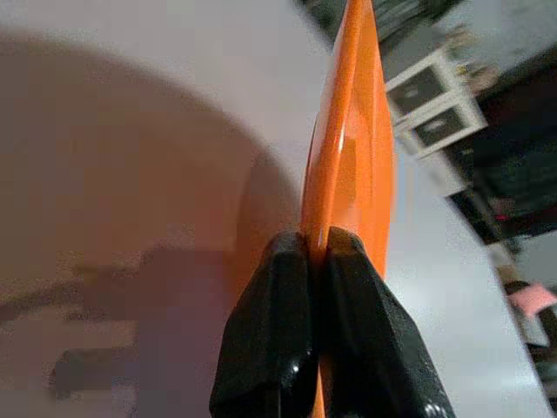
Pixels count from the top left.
Operator: How far is the spot at pixel (377, 301) to the spot at pixel (334, 239), in m? No need to be exact.
Robot: roughly 0.02 metres
Operator: Distance from camera: which is greater, the spot at pixel (209, 231) or the spot at pixel (254, 279)?
Robot: the spot at pixel (209, 231)
Operator: Identify the one closer to the camera: the spot at pixel (196, 77) or the spot at pixel (189, 266).
Robot: the spot at pixel (189, 266)
Operator: how far away is the spot at pixel (377, 301) from the camera in this shot
(Unit: m) No need to be exact.
Robot: roughly 0.07 metres
Operator: i need the depth for the spot at pixel (334, 239)
(Unit: m) No need to be exact.
Robot: roughly 0.08 metres
Operator: What's the range from the camera to the spot at pixel (138, 338), in m? No need to be exact.
Robot: roughly 0.12 metres
